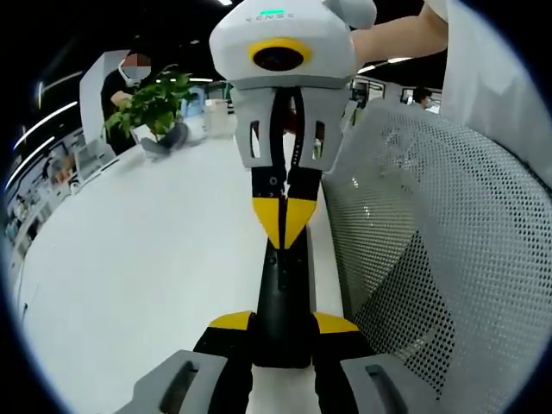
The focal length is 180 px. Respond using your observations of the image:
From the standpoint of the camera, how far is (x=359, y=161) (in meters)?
0.21

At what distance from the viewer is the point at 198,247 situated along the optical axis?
17.7 centimetres

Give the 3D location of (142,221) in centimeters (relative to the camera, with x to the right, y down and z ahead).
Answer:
(-21.6, -0.4, 21.2)

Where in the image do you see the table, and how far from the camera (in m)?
[147,259], 0.160 m

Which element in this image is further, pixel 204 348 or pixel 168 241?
pixel 168 241

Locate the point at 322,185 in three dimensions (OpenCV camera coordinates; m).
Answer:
(0.056, -0.059, 0.277)

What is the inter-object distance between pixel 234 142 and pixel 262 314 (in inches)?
19.80

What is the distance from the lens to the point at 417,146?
12.8 centimetres

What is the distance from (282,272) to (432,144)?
17.3 centimetres

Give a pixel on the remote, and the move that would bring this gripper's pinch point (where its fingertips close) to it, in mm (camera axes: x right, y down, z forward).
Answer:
(282,302), offset (0, 4, -7)

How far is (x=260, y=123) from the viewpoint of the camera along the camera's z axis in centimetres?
10.8

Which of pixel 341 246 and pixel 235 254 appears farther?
pixel 341 246

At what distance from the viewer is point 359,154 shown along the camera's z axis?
211 millimetres

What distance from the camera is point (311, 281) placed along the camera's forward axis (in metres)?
0.15

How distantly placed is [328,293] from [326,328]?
0.05 m

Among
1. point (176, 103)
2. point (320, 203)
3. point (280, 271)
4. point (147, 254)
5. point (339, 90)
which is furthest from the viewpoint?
point (176, 103)

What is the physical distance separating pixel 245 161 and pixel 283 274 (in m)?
0.09

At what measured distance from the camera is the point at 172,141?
0.48 metres

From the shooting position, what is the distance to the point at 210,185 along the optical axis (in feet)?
0.92
